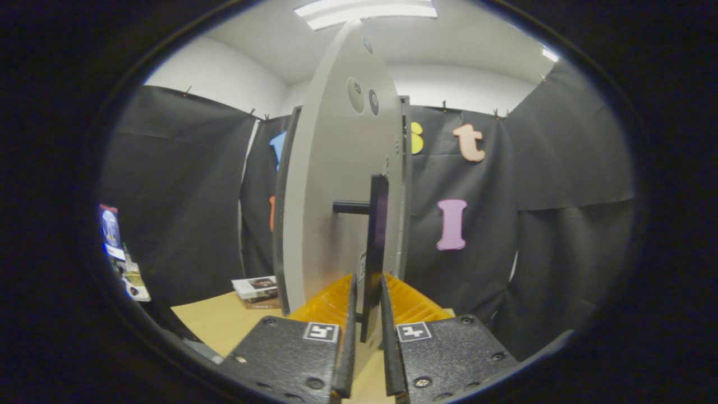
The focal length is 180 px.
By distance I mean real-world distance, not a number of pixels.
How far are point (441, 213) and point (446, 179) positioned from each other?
21.0cm

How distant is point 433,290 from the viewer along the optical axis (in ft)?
2.751

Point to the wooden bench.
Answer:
(213,320)

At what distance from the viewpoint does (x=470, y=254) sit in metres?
0.801

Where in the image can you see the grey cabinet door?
[336,185]

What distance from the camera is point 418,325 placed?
61 mm

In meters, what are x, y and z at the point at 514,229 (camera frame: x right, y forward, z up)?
(0.823, 0.717, -0.162)

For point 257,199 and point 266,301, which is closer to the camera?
point 266,301

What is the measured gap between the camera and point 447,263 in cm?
83.4

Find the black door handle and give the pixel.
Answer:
(374, 247)

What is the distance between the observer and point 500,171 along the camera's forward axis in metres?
0.794

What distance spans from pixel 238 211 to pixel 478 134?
1.715 m

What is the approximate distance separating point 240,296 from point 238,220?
710 millimetres

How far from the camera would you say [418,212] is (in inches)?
35.97

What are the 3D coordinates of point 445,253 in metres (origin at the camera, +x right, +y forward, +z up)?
(0.423, 0.846, -0.300)

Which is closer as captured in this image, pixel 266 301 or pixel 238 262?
pixel 266 301

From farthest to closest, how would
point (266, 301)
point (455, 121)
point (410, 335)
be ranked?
point (455, 121)
point (266, 301)
point (410, 335)

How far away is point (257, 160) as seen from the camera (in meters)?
1.142

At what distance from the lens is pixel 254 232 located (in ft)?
3.525

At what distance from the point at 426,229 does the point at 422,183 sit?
11.02 inches
